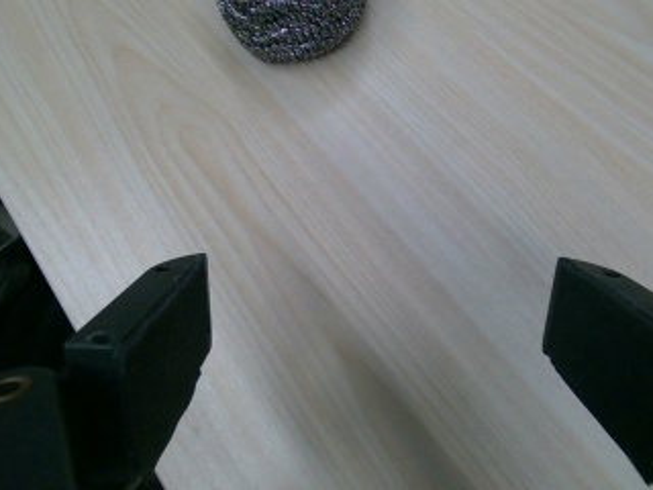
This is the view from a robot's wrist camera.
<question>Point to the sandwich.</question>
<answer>No sandwich in view.</answer>
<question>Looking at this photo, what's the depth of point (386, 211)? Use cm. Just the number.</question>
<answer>15.4</answer>
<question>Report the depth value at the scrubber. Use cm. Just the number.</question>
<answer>15.7</answer>
